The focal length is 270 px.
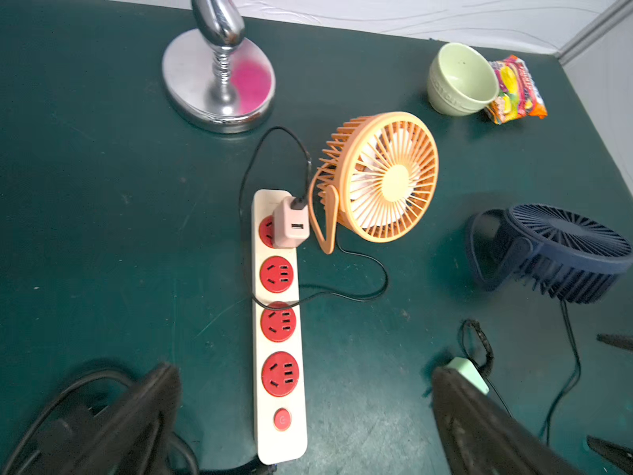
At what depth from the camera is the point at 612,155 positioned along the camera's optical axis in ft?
2.14

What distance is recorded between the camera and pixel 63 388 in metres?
0.23

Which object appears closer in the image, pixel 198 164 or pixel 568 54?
pixel 198 164

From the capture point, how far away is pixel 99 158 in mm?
283

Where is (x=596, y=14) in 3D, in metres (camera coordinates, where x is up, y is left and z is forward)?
(0.478, -0.639, 0.622)

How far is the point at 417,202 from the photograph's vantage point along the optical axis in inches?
12.46

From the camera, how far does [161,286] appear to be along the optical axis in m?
0.27

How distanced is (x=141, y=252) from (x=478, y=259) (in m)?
0.44

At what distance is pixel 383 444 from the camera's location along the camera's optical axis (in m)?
0.29

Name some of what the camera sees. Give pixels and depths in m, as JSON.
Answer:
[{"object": "orange desk fan", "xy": [386, 176], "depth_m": 0.274}, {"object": "cream power strip", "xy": [279, 439], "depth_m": 0.238}]

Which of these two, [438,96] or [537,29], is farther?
[537,29]

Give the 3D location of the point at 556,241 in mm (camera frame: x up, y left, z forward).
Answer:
(-4, -278, 321)

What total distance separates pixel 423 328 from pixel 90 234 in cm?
39.0

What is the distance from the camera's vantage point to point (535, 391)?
373 mm

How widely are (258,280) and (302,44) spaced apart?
1.185ft

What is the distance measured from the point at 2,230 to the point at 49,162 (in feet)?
0.24

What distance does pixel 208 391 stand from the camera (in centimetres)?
25.7

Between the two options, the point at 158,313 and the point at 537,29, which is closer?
the point at 158,313
